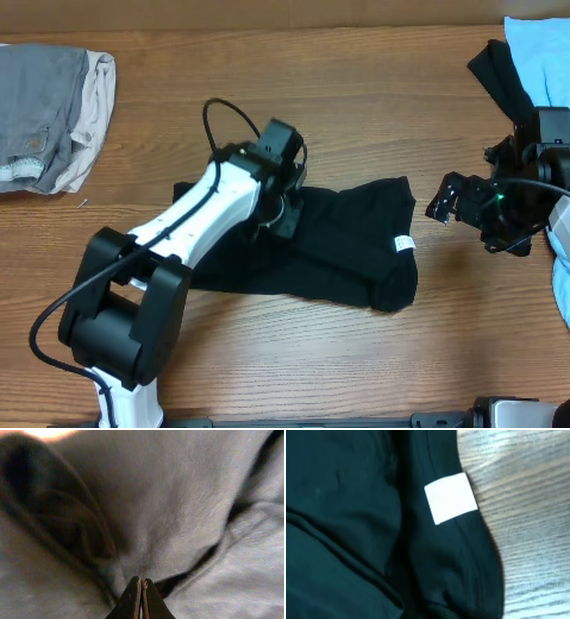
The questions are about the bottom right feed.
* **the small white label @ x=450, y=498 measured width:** 30 millimetres
